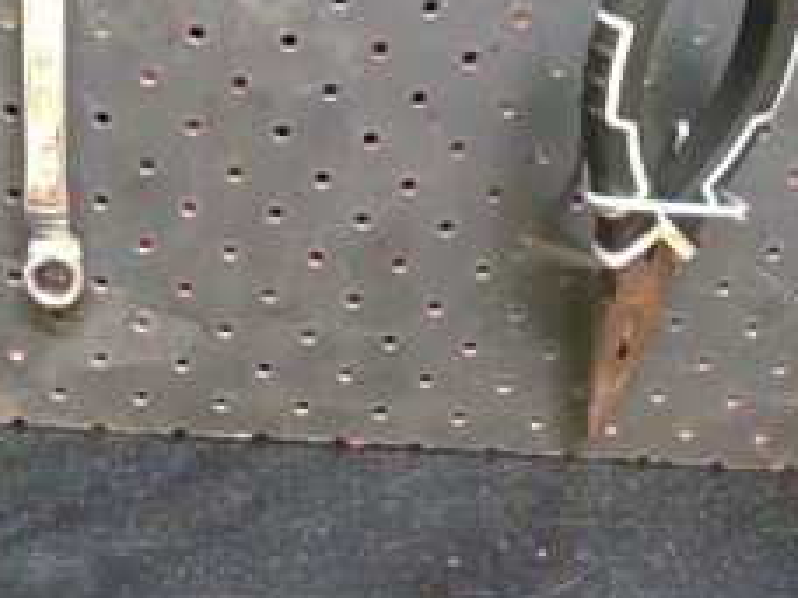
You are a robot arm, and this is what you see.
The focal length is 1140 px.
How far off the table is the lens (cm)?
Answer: 23.0
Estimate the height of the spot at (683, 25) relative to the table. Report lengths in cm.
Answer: 14.8
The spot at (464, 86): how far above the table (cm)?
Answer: 12.5
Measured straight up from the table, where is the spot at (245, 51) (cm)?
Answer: 12.8
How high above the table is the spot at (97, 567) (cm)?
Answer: 0.0
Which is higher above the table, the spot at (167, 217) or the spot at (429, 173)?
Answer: spot at (429, 173)
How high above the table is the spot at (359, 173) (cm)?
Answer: 9.5
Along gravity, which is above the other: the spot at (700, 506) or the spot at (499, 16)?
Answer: spot at (499, 16)
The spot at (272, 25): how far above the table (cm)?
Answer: 13.6
